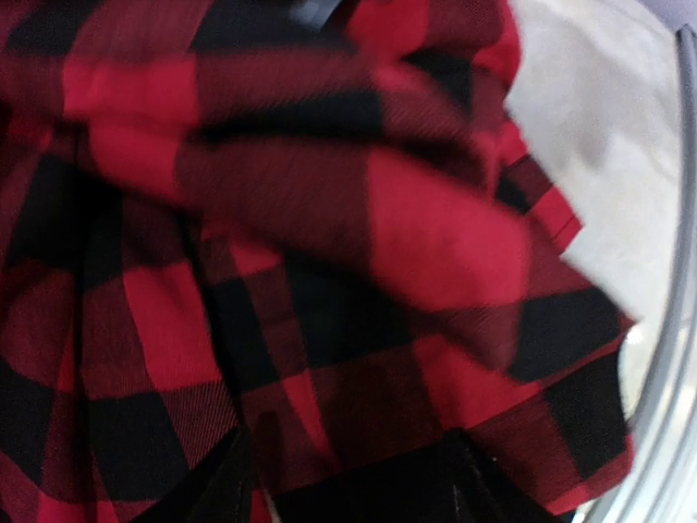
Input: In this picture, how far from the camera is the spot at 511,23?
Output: about 11.6 cm
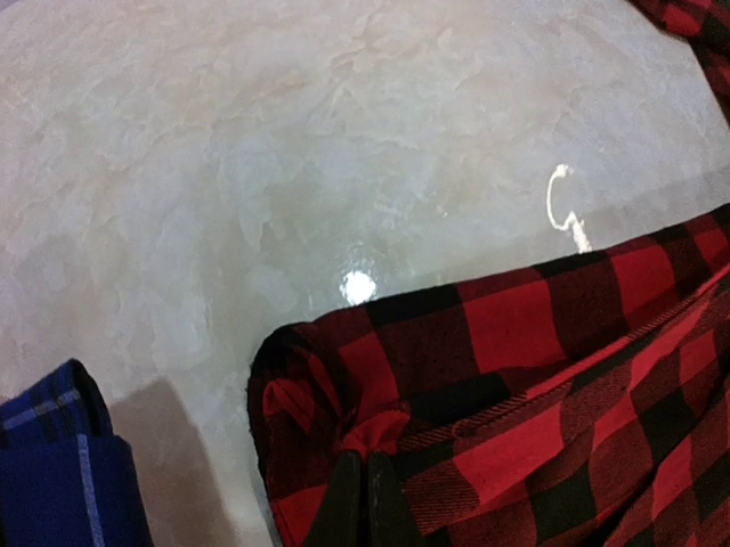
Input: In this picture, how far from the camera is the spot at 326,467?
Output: about 14.6 cm
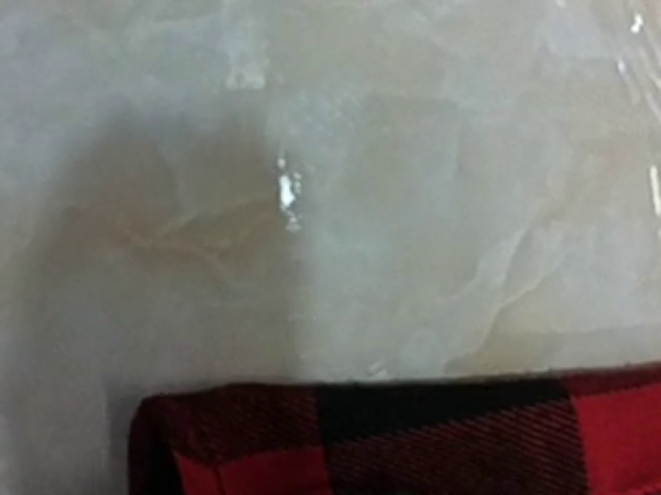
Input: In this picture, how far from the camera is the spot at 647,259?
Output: about 11.6 cm
